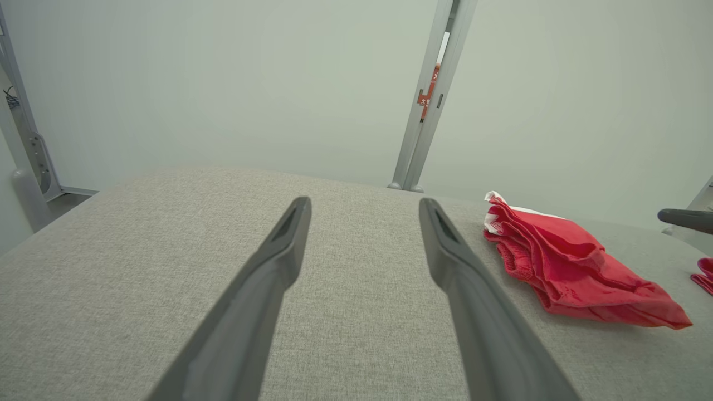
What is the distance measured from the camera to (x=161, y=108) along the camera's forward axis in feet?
2.228

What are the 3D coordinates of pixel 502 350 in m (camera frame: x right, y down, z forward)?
(0.030, 0.034, 0.055)

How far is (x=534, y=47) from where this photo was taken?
62.8 cm

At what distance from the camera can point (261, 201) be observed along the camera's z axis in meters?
0.357

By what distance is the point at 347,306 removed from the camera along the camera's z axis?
23.6 cm

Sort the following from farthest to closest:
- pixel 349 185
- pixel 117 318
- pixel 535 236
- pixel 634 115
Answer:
pixel 634 115
pixel 349 185
pixel 535 236
pixel 117 318

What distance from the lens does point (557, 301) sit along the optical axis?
24.2 cm

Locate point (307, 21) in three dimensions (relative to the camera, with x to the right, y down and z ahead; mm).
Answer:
(-112, -374, 599)

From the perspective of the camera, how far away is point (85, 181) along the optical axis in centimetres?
76.9

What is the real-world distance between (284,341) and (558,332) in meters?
0.247

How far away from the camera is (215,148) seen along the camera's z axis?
73.2 centimetres

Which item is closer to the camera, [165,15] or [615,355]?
[615,355]

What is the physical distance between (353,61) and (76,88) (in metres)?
0.708

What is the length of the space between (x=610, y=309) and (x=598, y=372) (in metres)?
0.062

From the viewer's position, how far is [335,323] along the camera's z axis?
221 mm

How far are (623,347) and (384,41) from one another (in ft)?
2.123

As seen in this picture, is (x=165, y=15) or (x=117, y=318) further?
(x=165, y=15)
